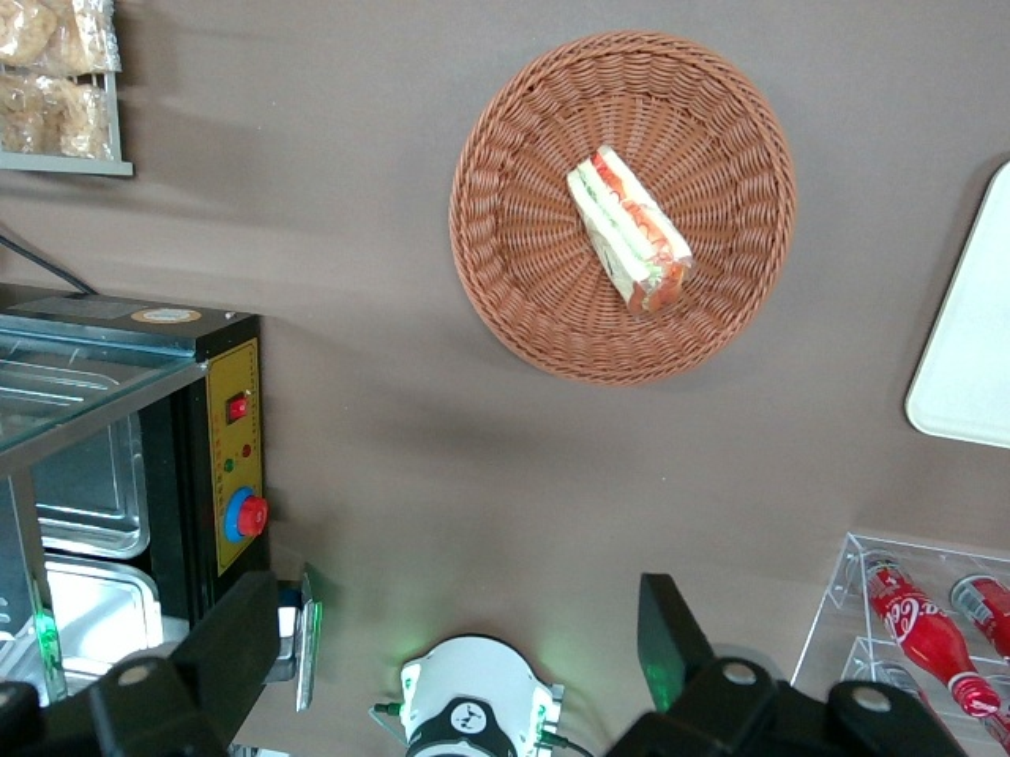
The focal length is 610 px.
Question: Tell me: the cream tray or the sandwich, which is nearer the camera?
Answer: the sandwich

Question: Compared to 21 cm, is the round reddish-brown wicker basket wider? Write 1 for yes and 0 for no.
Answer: 1

